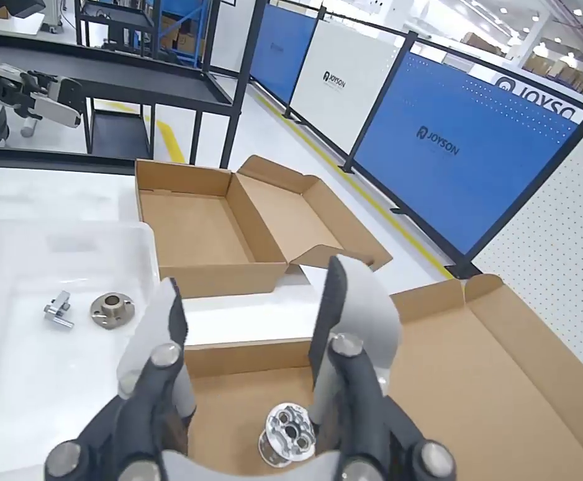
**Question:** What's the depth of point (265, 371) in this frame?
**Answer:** It's about 37.4 centimeters away.

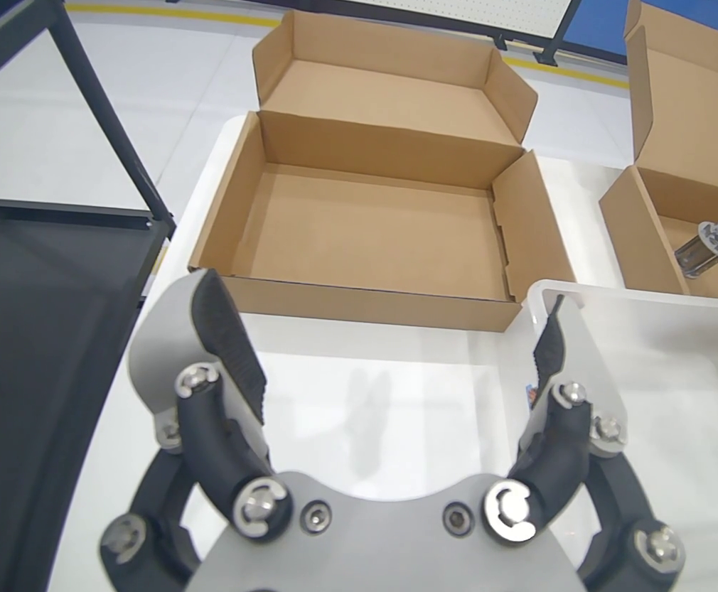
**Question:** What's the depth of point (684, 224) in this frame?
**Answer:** It's about 44.2 centimeters away.

